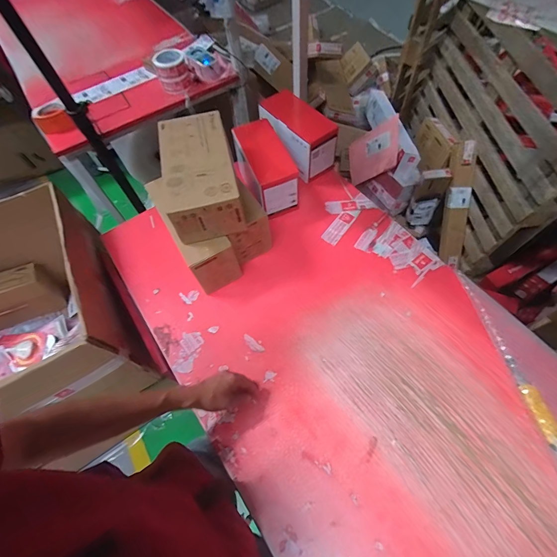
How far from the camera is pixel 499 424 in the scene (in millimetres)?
623

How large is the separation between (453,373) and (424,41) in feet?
6.73

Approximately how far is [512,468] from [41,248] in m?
1.35

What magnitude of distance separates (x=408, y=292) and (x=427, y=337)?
122 mm

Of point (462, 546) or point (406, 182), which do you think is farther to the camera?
point (406, 182)

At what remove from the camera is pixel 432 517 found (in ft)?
1.86

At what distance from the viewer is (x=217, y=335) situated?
0.76 m

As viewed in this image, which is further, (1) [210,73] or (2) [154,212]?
(1) [210,73]

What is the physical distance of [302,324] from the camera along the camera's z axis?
0.75 meters

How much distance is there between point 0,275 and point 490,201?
2.03 m

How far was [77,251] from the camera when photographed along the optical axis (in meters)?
0.97

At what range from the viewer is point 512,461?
59.8cm

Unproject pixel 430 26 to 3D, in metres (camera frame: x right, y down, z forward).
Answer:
(0.871, -1.440, 1.764)

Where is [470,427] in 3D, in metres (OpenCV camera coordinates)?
(0.393, 0.305, 0.631)

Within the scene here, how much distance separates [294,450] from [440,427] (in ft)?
1.00

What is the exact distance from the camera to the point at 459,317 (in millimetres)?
738

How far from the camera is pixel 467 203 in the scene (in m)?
1.63

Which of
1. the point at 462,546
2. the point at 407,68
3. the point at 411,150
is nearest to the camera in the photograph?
the point at 462,546

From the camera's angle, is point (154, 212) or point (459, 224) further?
point (459, 224)

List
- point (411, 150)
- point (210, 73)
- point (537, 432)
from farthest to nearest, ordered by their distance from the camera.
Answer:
point (411, 150) > point (210, 73) > point (537, 432)

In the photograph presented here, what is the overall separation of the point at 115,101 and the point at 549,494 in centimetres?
166.0

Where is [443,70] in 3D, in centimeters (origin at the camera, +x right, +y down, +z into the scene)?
(100.2, -125.8, 186.9)

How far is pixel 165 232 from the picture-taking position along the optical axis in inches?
36.49
